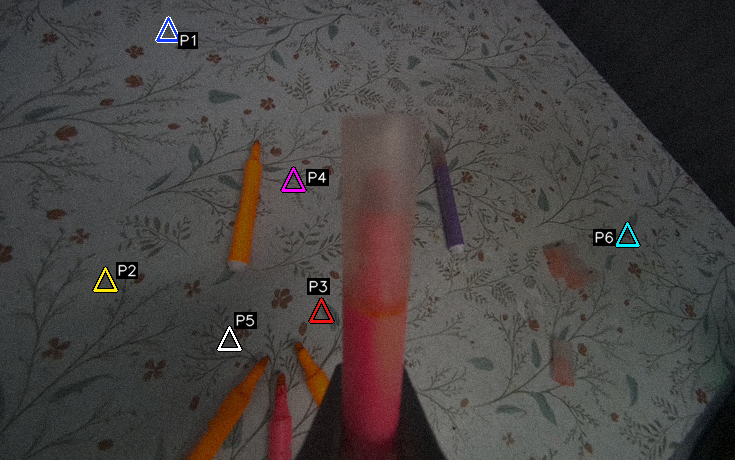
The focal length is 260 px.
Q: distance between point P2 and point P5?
About 10.0 centimeters.
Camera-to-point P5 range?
About 19.7 centimeters.
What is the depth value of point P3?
About 21.9 centimeters.
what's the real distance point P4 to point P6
About 42.9 centimeters.
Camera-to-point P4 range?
About 25.9 centimeters.
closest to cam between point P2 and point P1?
Point P2.
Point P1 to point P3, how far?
About 34.2 centimeters.
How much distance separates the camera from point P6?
About 34.1 centimeters.
